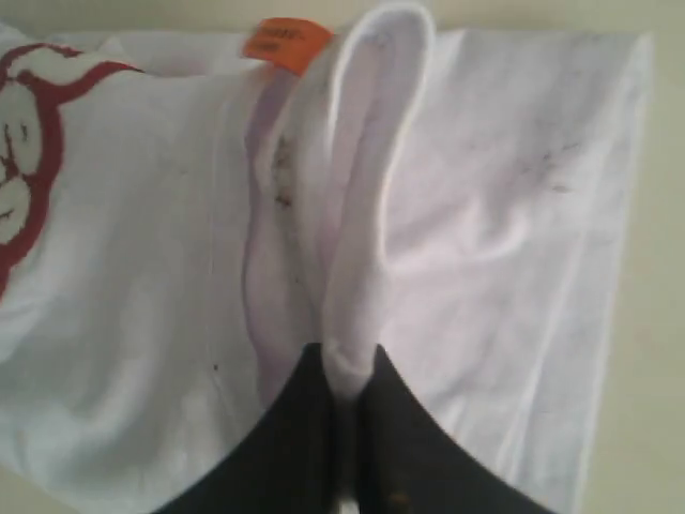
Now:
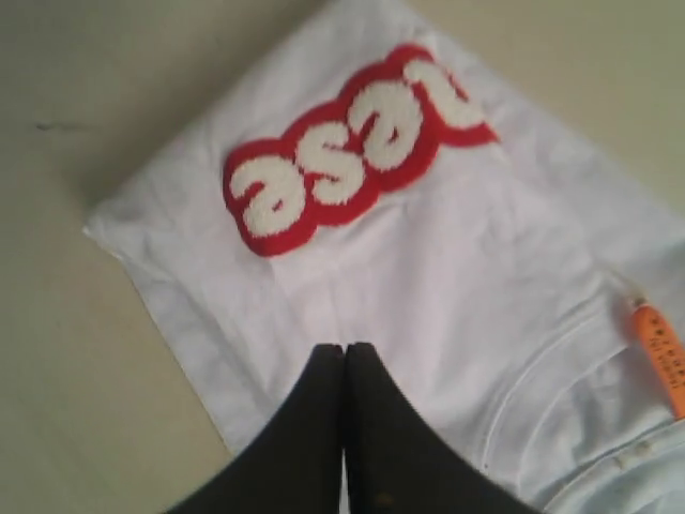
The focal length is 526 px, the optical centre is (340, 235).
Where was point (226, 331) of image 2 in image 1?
out of view
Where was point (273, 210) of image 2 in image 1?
out of view
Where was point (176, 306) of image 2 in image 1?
out of view
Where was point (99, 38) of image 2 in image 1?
out of view
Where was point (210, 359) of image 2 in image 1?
out of view
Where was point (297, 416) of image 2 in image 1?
on the gripper
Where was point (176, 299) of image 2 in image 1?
out of view
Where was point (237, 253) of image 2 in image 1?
out of view
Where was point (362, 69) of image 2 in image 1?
out of view
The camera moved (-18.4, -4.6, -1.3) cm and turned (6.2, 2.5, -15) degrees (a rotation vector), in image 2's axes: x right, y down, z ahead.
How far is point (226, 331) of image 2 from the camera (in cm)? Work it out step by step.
In image 1: out of view, so can't triangulate
Estimated depth ≈ 29.7 cm
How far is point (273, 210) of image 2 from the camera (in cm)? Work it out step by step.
In image 1: out of view, so can't triangulate
Estimated depth ≈ 29.8 cm
